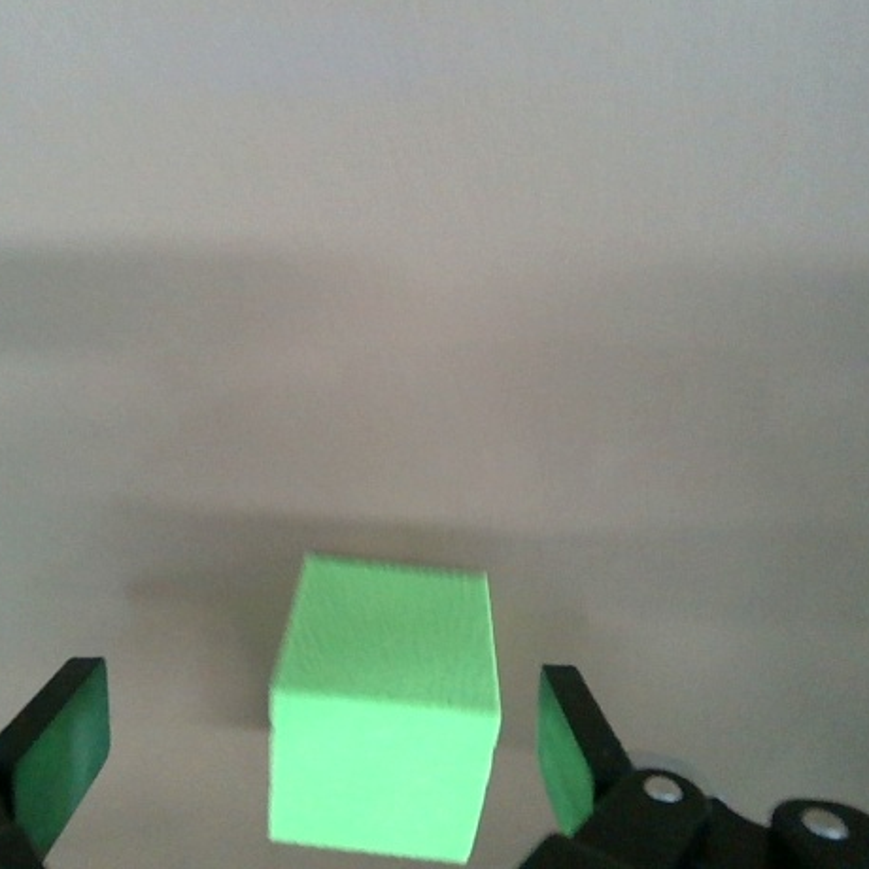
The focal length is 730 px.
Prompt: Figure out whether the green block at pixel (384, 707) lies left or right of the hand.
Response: The green block at pixel (384, 707) lies to the gripper's right.

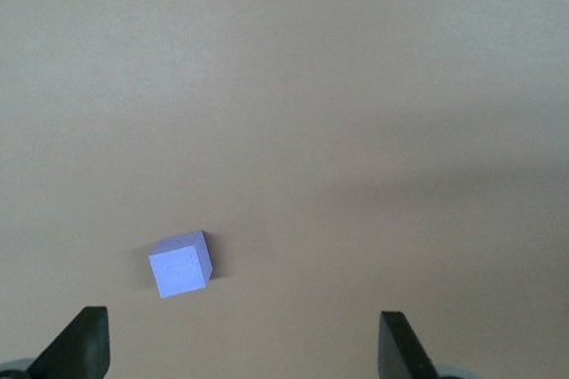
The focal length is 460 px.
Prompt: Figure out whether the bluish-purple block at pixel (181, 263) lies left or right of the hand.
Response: The bluish-purple block at pixel (181, 263) lies to the gripper's left.

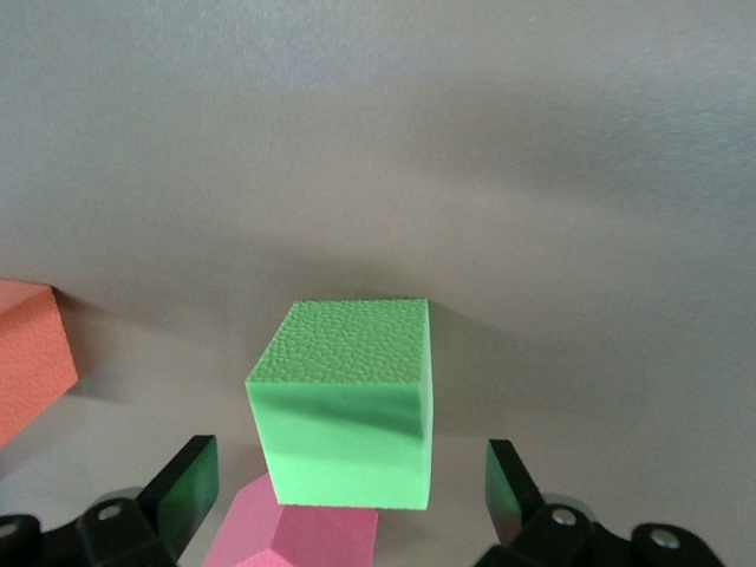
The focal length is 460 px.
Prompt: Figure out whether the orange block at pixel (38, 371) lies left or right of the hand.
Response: The orange block at pixel (38, 371) lies to the gripper's left.

